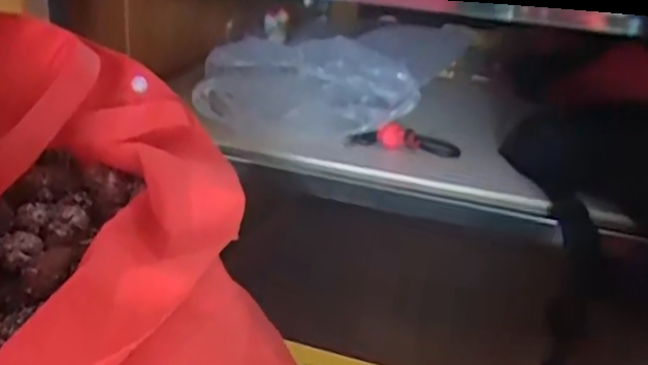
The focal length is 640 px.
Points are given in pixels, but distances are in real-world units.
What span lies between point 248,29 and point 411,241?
2.008 ft

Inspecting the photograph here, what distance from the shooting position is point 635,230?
60.2 centimetres

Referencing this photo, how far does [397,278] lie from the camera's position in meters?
0.730

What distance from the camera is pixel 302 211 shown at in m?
0.699

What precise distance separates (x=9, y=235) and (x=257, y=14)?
2.585 ft

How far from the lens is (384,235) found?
68.8 cm

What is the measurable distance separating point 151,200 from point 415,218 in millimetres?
354

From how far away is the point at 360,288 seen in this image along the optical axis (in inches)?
29.93

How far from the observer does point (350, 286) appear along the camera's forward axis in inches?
30.00

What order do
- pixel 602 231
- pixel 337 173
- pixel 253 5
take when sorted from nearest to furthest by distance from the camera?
1. pixel 602 231
2. pixel 337 173
3. pixel 253 5

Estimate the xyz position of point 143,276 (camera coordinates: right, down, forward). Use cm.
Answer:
(-7.0, 3.6, 24.8)

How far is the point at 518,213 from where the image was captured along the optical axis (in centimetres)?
62.0

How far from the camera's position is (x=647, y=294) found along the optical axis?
0.629 m

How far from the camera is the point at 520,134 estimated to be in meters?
0.743

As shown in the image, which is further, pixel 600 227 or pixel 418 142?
pixel 418 142

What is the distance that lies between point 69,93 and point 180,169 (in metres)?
0.114

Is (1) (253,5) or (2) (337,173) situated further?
(1) (253,5)

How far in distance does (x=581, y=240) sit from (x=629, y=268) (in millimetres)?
54

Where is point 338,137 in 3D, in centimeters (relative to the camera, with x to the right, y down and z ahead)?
(1.6, -4.9, 70.3)

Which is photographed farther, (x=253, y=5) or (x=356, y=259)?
(x=253, y=5)

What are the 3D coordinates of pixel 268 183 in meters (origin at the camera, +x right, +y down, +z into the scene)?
(-0.060, 0.001, 0.694)

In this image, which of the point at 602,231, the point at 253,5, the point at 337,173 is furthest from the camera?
the point at 253,5

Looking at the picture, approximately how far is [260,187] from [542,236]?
296mm
